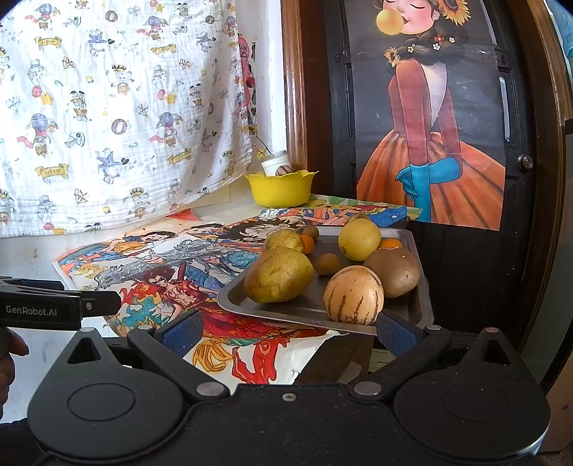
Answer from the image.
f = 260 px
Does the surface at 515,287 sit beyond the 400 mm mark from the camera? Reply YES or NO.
YES
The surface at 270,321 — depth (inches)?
The distance from the camera to the surface at 270,321 is 9.2 in.
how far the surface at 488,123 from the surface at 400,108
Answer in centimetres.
The estimated distance from the surface at 400,108 to the surface at 488,123 is 34.7 cm.
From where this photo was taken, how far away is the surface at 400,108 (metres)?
In this image, the depth of the surface at 400,108 is roughly 0.840 m.
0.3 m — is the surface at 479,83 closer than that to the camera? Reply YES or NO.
NO
